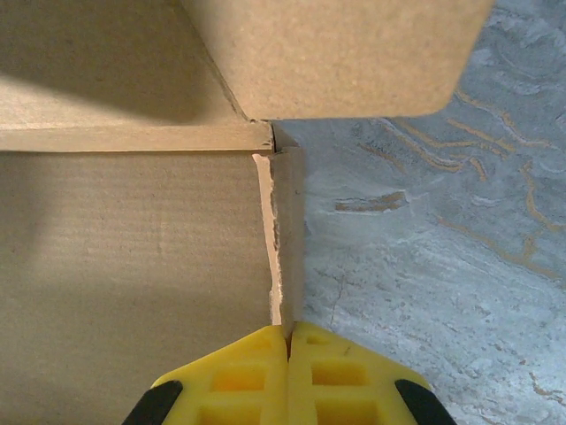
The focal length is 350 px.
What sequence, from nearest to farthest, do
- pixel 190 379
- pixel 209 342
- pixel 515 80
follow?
pixel 190 379 < pixel 515 80 < pixel 209 342

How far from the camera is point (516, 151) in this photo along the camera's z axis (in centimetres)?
10.8

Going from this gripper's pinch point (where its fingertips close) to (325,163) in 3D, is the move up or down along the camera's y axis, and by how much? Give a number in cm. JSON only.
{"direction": "up", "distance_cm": 5.3}

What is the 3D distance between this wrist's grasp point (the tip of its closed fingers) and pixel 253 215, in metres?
0.05

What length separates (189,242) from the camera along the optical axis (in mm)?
131

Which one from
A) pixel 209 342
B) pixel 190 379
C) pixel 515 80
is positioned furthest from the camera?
pixel 209 342

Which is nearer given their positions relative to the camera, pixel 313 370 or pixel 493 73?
pixel 313 370

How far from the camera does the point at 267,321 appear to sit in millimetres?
131

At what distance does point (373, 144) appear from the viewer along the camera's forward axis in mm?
116

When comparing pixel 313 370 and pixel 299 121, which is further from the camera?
pixel 299 121

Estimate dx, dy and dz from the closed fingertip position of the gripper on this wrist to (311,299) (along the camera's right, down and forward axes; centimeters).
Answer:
(0.9, -0.3, 3.7)

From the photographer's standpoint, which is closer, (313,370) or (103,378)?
(313,370)

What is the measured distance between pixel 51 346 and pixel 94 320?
2.8 cm

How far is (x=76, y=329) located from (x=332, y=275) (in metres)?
0.11

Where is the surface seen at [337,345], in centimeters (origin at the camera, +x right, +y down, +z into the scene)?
(1.2, 3.0, 7.8)

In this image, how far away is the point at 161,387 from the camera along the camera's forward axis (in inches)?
2.44

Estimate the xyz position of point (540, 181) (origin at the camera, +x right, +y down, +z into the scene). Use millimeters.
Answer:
(81, -10, 108)

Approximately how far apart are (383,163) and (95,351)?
0.469 feet

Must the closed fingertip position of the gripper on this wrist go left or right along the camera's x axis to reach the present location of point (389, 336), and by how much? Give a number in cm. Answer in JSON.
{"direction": "right", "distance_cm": 3.8}

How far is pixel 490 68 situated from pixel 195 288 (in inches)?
4.96

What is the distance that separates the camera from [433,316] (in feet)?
0.40

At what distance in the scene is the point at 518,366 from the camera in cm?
12.0

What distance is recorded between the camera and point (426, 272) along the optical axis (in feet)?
0.40

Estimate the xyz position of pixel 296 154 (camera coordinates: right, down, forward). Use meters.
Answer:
(0.004, -0.020, 0.117)

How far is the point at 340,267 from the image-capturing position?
0.414 ft

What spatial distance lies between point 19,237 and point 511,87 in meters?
0.19

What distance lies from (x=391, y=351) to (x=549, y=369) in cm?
5.3
